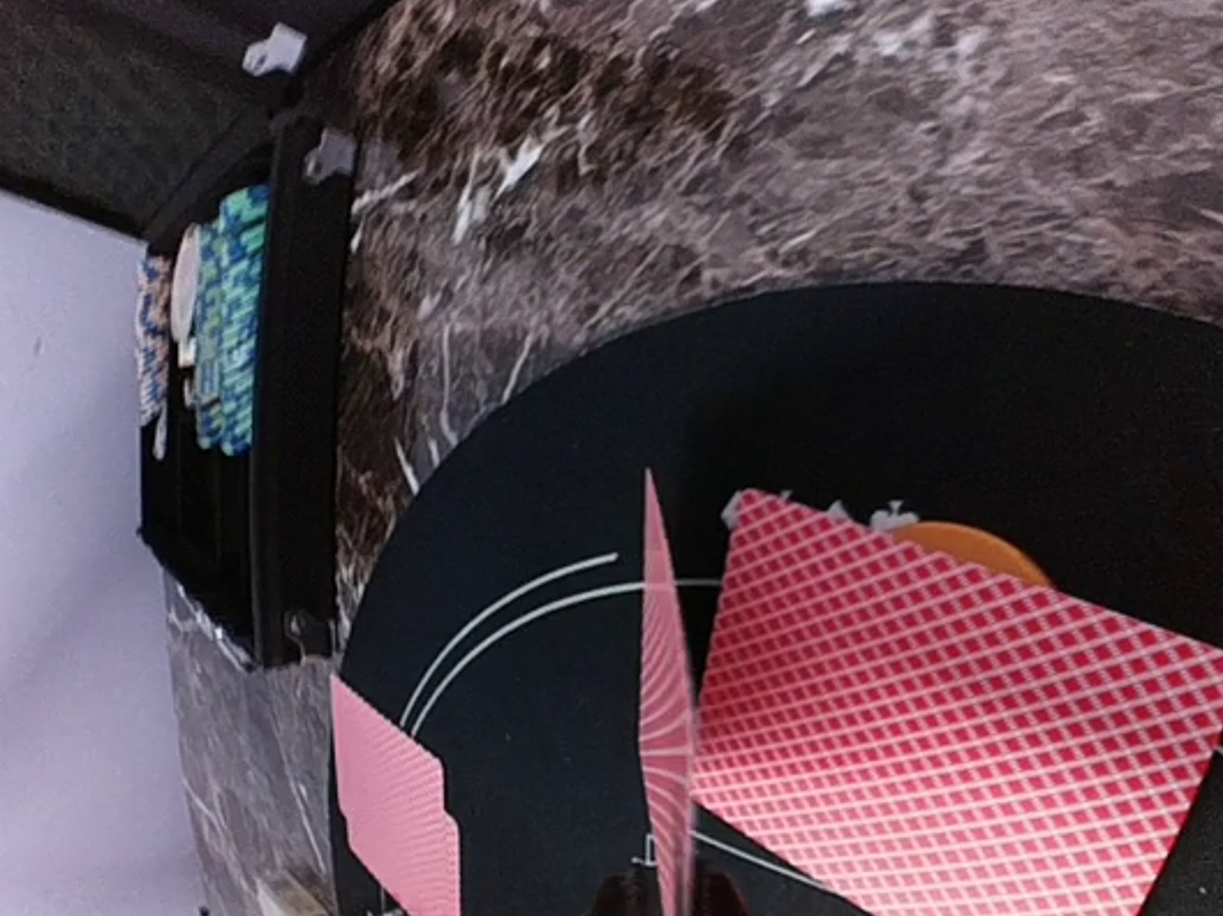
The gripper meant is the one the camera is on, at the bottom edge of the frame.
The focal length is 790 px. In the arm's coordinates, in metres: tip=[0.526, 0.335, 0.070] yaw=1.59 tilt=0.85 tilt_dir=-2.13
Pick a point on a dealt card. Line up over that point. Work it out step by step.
Dealt card: pixel (965, 745)
Where the gripper would land: (848, 806)
Gap right in the picture ≈ 0.021 m
Gap up in the picture ≈ 0.015 m
Picture right, in the arm's axes = (cos(yaw), sin(yaw)) = (cos(1.59), sin(1.59)) = (-0.019, 1.000)
Picture up, in the arm's axes = (-sin(yaw), cos(yaw)) = (-1.000, -0.019)
Move = gap right * picture right + gap up * picture up = 0.021 * (-0.019, 1.000) + 0.015 * (-1.000, -0.019) = (-0.015, 0.021) m
New position = tip + move = (0.526, 0.335) + (-0.015, 0.021) = (0.511, 0.356) m
Length of the move = sqrt((-0.015)^2 + 0.021^2) = 0.026 m
Lined up already (within 0.02 m)? 0.026 >= 0.02, so no
